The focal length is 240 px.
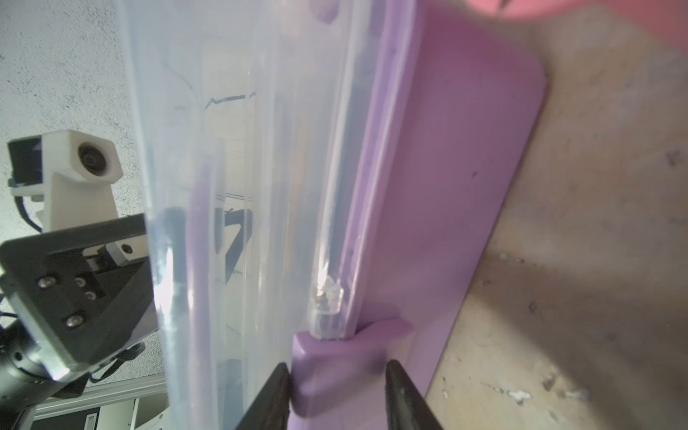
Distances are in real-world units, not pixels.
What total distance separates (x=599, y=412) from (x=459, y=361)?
2.08 inches

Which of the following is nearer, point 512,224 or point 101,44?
point 512,224

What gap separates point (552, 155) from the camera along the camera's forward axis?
0.276 feet

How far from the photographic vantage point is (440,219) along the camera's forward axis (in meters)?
0.092

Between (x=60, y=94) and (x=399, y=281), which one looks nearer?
(x=399, y=281)

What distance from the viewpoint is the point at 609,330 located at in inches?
2.80

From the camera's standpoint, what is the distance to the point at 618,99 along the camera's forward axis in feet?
0.227

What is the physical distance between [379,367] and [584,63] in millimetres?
116

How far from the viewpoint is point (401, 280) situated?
0.095 meters

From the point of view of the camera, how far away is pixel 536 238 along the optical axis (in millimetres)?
89

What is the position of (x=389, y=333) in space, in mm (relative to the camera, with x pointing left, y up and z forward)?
(-19, -40, 93)

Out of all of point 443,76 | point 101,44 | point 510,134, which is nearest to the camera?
point 443,76

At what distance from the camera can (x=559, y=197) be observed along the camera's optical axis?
0.083m

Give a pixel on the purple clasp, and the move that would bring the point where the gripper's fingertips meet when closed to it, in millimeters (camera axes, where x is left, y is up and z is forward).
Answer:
(334, 368), offset (2, 5, -14)

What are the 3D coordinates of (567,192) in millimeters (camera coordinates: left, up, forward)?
(-76, 9, 81)

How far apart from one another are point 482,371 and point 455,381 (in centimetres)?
2.0

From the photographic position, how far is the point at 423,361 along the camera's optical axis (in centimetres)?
12.4

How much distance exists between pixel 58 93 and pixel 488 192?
707mm
